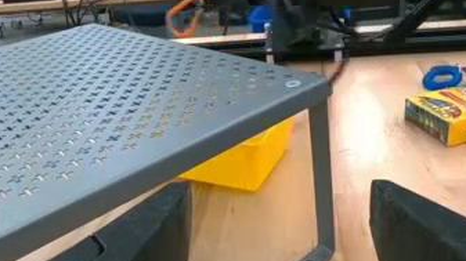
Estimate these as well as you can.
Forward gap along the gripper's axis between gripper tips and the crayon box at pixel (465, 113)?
32.6 cm from the fingertips.
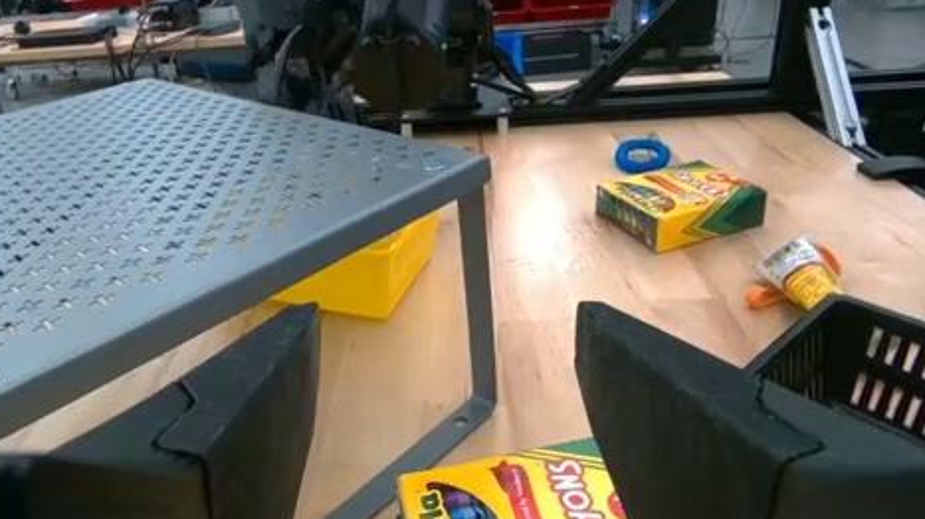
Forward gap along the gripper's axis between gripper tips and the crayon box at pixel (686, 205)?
33.6 cm from the fingertips.
